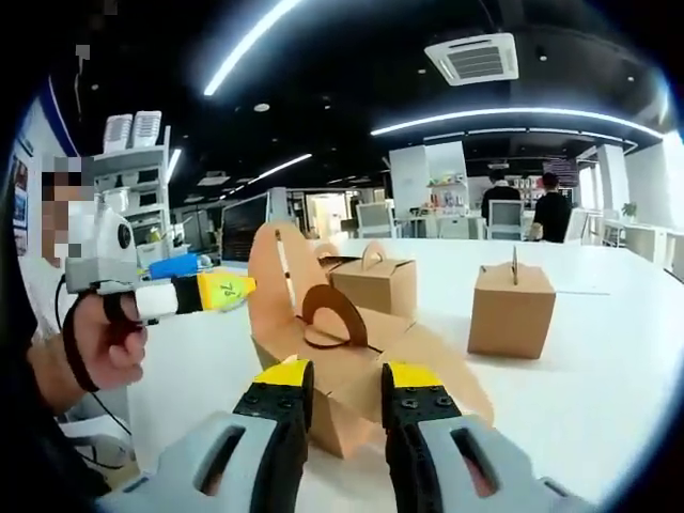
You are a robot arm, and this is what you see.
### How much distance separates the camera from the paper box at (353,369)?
The estimated depth of the paper box at (353,369) from the camera is 12 centimetres.

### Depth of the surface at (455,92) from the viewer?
The camera depth at the surface at (455,92) is 225 centimetres.

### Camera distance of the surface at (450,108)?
In this image, the depth of the surface at (450,108) is roughly 274 centimetres.

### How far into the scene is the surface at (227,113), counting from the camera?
The range from the camera to the surface at (227,113) is 244 centimetres.

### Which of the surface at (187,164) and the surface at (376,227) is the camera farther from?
Out of the surface at (187,164) and the surface at (376,227), the one further from the camera is the surface at (187,164).

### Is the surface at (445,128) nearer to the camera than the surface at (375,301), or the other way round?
Of the surface at (375,301) and the surface at (445,128), the camera is closer to the surface at (375,301).

